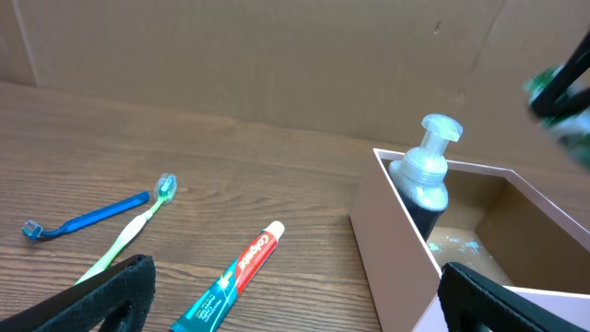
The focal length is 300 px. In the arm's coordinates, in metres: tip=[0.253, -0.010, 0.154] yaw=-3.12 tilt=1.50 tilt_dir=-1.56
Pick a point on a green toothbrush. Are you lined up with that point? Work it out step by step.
Green toothbrush: pixel (164, 190)
Where the gripper would land if lowered vertically: below the image
Error right in the image: about -0.128 m
Error up in the image: about 0.221 m
Image right, in the arm's axes = (cos(yaw), sin(yaw)) = (cos(-3.12), sin(-3.12)) = (-1.000, -0.022)
Image up, in the arm's axes = (-sin(yaw), cos(yaw)) = (0.022, -1.000)
Move = error right * image right + error up * image up = -0.128 * (-1.000, -0.022) + 0.221 * (0.022, -1.000) = (0.133, -0.218) m
New position = tip + move = (0.253, -0.010) + (0.133, -0.218) = (0.386, -0.228) m
Length of the move = sqrt(0.133^2 + (-0.218)^2) = 0.255 m
Lined up (within 0.02 m)? 0.255 >= 0.02, so no
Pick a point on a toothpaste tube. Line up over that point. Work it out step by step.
Toothpaste tube: pixel (209, 312)
Where the gripper would land if lowered vertically: below the image
Error right in the image: about -0.040 m
Error up in the image: about 0.084 m
Image right, in the arm's axes = (cos(yaw), sin(yaw)) = (cos(-3.12), sin(-3.12)) = (-1.000, -0.022)
Image up, in the arm's axes = (-sin(yaw), cos(yaw)) = (0.022, -1.000)
Move = error right * image right + error up * image up = -0.040 * (-1.000, -0.022) + 0.084 * (0.022, -1.000) = (0.042, -0.083) m
New position = tip + move = (0.253, -0.010) + (0.042, -0.083) = (0.295, -0.093) m
Length of the move = sqrt(0.042^2 + (-0.083)^2) = 0.093 m
Lined up already (within 0.02 m)? 0.093 >= 0.02, so no
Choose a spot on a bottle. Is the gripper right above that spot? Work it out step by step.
Bottle: pixel (417, 173)
Where the gripper would land if lowered vertically: below the image
Error right in the image: about 0.123 m
Error up in the image: about 0.173 m
Image right, in the arm's axes = (cos(yaw), sin(yaw)) = (cos(-3.12), sin(-3.12)) = (-1.000, -0.022)
Image up, in the arm's axes = (-sin(yaw), cos(yaw)) = (0.022, -1.000)
Move = error right * image right + error up * image up = 0.123 * (-1.000, -0.022) + 0.173 * (0.022, -1.000) = (-0.119, -0.176) m
New position = tip + move = (0.253, -0.010) + (-0.119, -0.176) = (0.134, -0.186) m
Length of the move = sqrt((-0.119)^2 + (-0.176)^2) = 0.212 m
Lined up (within 0.02 m)? 0.212 >= 0.02, so no
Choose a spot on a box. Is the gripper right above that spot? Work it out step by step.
Box: pixel (504, 231)
Where the gripper would land if lowered vertically: below the image
Error right in the image: about 0.280 m
Error up in the image: about 0.208 m
Image right, in the arm's axes = (cos(yaw), sin(yaw)) = (cos(-3.12), sin(-3.12)) = (-1.000, -0.022)
Image up, in the arm's axes = (-sin(yaw), cos(yaw)) = (0.022, -1.000)
Move = error right * image right + error up * image up = 0.280 * (-1.000, -0.022) + 0.208 * (0.022, -1.000) = (-0.275, -0.214) m
New position = tip + move = (0.253, -0.010) + (-0.275, -0.214) = (-0.022, -0.224) m
Length of the move = sqrt((-0.275)^2 + (-0.214)^2) = 0.348 m
Lined up (within 0.02 m)? 0.348 >= 0.02, so no
